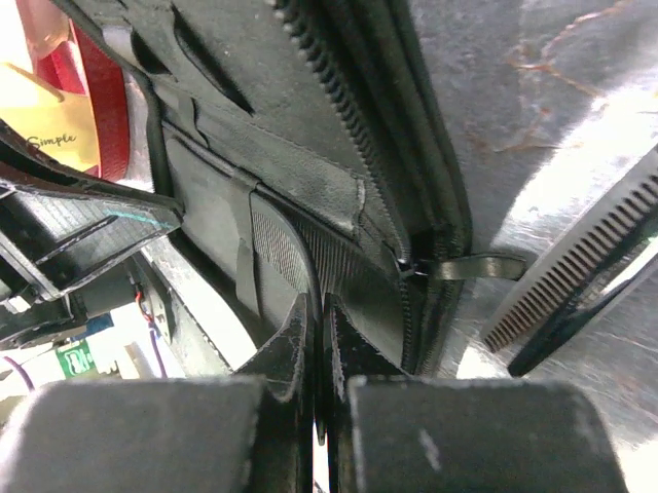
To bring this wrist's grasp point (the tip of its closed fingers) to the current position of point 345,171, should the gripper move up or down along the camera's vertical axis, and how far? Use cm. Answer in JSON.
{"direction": "up", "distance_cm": 4.3}

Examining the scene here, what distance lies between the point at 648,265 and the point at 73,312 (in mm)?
464

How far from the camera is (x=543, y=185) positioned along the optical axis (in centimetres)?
8.9

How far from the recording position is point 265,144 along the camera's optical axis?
0.15 metres

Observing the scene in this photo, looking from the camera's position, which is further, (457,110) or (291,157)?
(291,157)

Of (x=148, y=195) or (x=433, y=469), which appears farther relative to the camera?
(x=148, y=195)

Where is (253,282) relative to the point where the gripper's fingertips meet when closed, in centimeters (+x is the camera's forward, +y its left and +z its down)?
(5.2, 3.5, -0.3)

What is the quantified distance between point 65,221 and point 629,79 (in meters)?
0.26

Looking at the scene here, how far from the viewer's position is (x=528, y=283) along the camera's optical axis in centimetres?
9.6

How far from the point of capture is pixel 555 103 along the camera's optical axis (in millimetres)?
82

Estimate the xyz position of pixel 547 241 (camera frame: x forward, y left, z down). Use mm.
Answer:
(91, -50, -1)

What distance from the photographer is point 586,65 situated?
7.6 cm

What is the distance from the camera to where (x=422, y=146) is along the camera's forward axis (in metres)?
0.08

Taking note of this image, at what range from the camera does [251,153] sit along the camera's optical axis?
0.17 m

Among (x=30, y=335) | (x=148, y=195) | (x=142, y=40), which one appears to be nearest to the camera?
(x=142, y=40)

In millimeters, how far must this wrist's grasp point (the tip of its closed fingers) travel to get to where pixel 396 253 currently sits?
48

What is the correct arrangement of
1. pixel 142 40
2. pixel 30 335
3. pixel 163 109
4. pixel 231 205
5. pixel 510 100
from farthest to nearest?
pixel 30 335
pixel 163 109
pixel 231 205
pixel 142 40
pixel 510 100

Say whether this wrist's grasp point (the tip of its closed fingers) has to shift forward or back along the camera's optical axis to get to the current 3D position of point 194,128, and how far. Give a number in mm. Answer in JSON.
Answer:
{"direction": "forward", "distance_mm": 53}

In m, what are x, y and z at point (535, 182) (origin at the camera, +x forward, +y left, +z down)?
(0.090, -0.047, -0.015)

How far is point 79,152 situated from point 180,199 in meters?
0.17

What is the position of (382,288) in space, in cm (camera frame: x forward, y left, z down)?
(12.6, -1.8, 1.3)

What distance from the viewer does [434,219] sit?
9.6cm

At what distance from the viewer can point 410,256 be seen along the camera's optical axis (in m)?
0.10

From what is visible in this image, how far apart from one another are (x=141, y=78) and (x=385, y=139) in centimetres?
20.2

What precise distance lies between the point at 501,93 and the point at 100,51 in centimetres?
29.1

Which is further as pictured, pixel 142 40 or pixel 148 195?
pixel 148 195

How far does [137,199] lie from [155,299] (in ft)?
0.64
